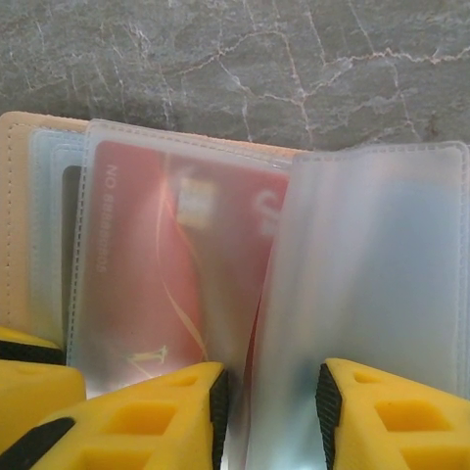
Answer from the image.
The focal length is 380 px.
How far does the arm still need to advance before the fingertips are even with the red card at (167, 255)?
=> 1.2 cm
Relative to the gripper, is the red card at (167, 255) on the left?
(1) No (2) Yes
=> 2
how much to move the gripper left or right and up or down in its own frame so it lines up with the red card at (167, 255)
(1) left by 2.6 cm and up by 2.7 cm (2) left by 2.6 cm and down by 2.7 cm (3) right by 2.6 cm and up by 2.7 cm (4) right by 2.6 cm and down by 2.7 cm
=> 1
